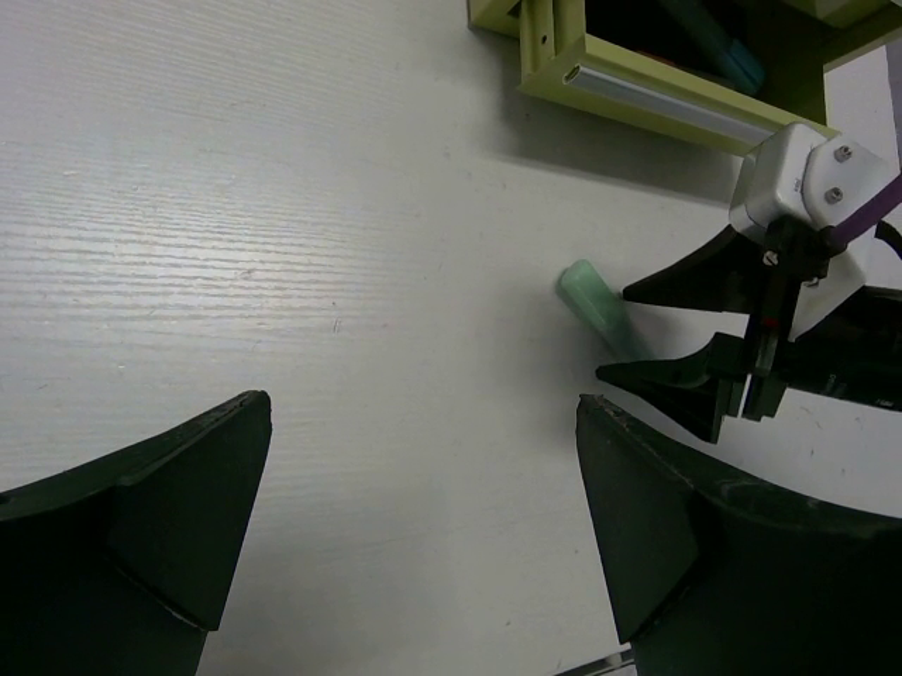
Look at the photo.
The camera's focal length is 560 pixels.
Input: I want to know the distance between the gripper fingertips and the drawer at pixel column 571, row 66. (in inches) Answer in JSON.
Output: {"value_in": 8.5}
